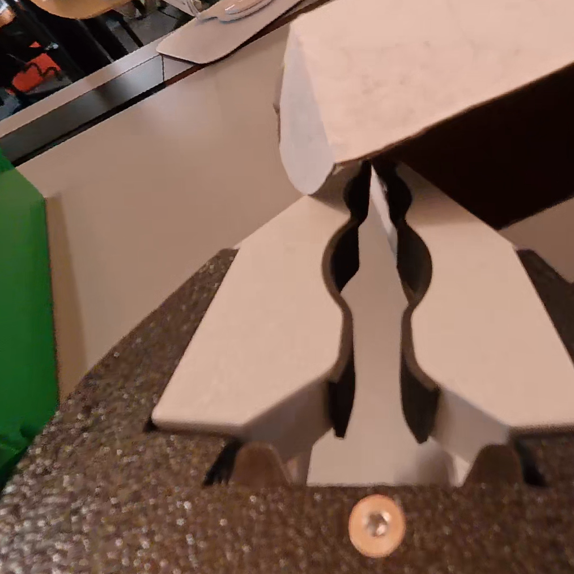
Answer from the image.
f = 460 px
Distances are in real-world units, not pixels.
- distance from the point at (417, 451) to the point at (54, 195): 39.0 cm
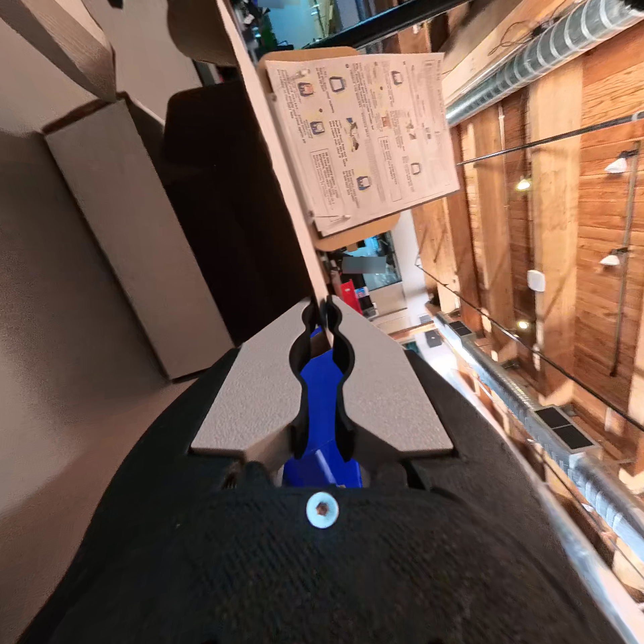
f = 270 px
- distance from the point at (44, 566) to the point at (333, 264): 210.4 cm
